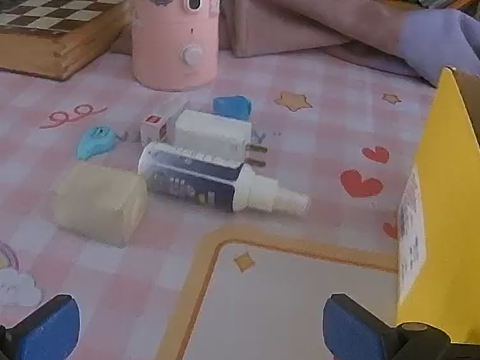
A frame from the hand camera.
If this image were mirrored left-to-right, would the beige roll then be to the left or right of the spray bottle at pixel <208, 184>? right
Which direction, as seen by the camera, would carry the spray bottle at pixel <208, 184> toward the beige roll rather than away from it: left or right? left
